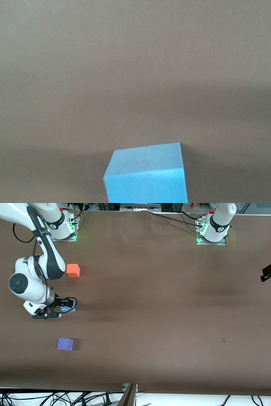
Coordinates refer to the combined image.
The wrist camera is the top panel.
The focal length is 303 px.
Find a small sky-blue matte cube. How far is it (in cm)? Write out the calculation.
Location: (149, 193)
Opposite edges: (108, 200), (187, 191)
Span in the image = √((187 - 108)² + (200 - 191)²) = 80 px
Physical span ≈ 5.9 cm
Distance from the camera = focal length · physical span / span in the image = 303 · 5.9 / 80 = 22.3 cm
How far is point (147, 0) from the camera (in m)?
0.255
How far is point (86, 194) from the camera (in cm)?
29.5
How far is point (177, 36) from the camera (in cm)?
26.0
